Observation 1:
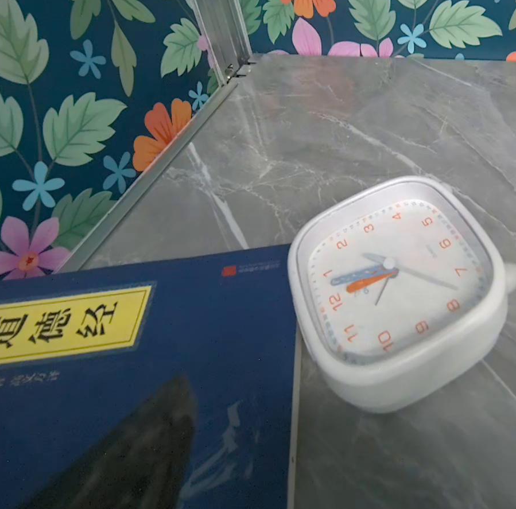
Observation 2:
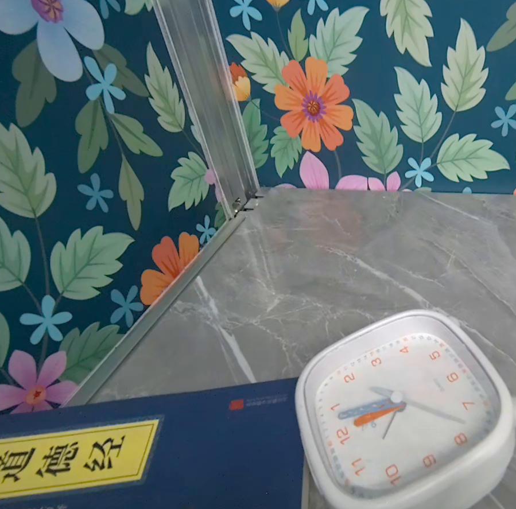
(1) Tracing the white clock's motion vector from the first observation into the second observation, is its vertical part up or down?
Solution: down
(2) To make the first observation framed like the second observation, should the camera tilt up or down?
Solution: up
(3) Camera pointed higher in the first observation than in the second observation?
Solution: no
